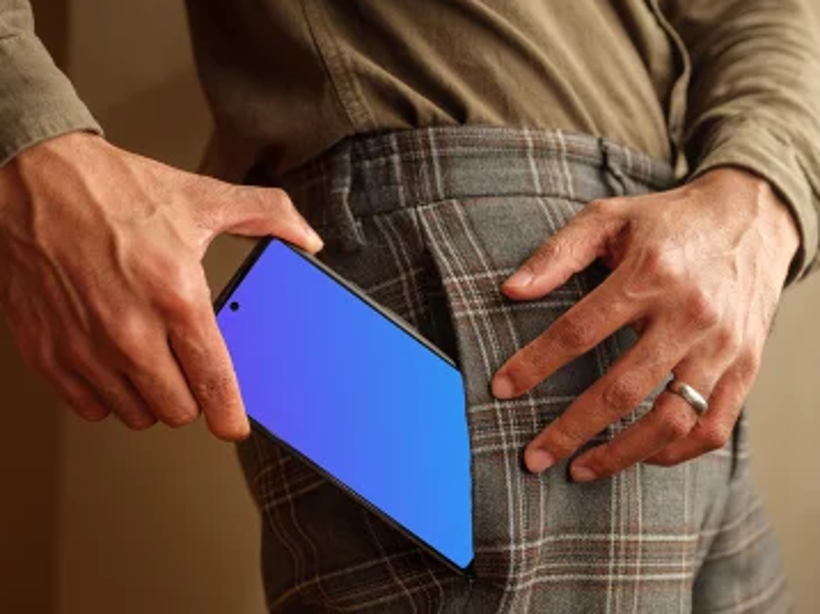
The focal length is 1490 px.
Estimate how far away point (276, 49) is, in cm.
69.6
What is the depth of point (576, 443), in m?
0.624
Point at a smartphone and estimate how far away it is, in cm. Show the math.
Pixel: (353, 395)
Opposite edges: (243, 262), (472, 555)
Apparent span = √((472 − 243)² + (555 − 262)²) = 372 px
Physical span ≈ 15.2 cm
Distance from the camera = focal length × physical span ÷ apparent span = 1490 × 15.2 ÷ 372 = 60.9 cm
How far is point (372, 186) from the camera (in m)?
0.669
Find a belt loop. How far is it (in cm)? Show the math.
Pixel: (342, 200)
Opposite edges: (337, 150), (347, 248)
Apparent span = √((347 − 337)² + (248 − 150)²) = 99 px
Physical span ≈ 4.4 cm
Distance from the camera = focal length × physical span ÷ apparent span = 1490 × 4.4 ÷ 99 = 66.2 cm
